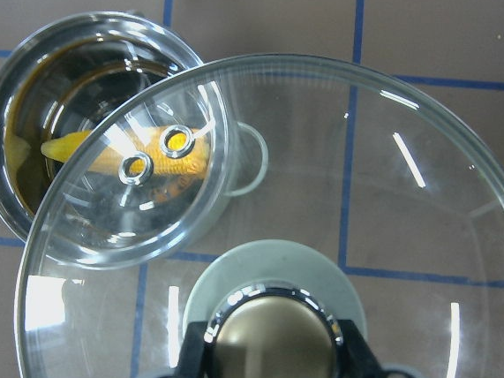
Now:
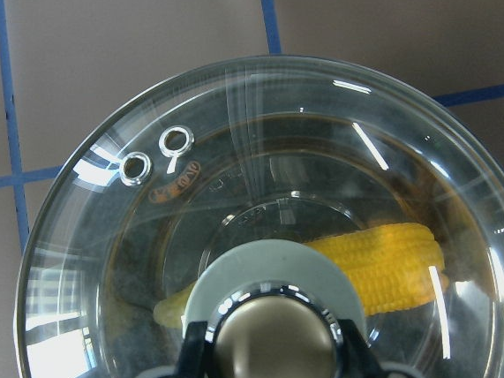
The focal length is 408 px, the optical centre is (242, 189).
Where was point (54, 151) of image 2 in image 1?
[7, 39]
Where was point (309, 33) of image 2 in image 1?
[192, 4]
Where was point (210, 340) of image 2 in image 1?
moved
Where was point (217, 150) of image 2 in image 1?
[93, 50]
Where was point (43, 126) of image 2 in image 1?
[3, 21]
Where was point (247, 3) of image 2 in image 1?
out of view
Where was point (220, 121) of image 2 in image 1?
[95, 33]
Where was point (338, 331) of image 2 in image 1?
moved
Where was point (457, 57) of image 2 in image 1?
[276, 44]
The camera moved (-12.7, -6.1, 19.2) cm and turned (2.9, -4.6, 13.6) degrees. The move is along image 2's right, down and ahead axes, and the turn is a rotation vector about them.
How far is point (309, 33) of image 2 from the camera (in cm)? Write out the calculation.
In image 1: (192, 4)
Lens distortion: small
Without the rotation = (192, 4) rotated by (-2.9, 4.6, -13.6) degrees = (187, 42)
Shift in x = 187 − 309 = -122 px
Pixels from centre = 187 − 242 = -55 px
Depth = (focal length × move right − pixels from centre × move ahead) / shift = (408 × (-12.7) − (-55) × 19.2) / (-122) = (-5181.6 − (-1056)) / (-122) = -4125.6 / (-122) = 33.8 cm
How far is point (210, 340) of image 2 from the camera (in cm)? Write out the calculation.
In image 1: it moved, so can't triangulate
Depth ≈ 13.8 cm
